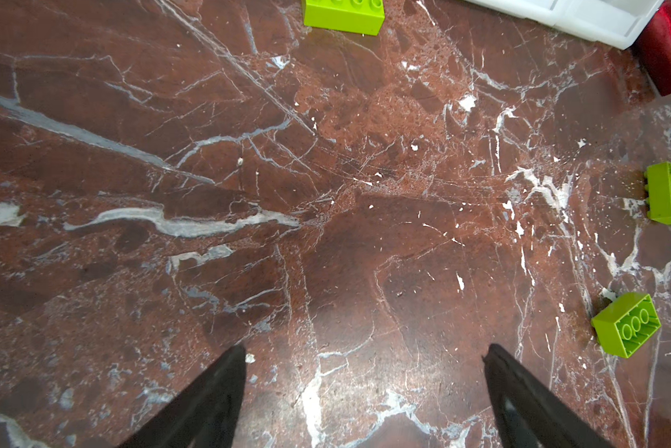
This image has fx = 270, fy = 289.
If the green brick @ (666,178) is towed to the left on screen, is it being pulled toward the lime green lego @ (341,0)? yes
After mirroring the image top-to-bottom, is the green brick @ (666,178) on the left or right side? right
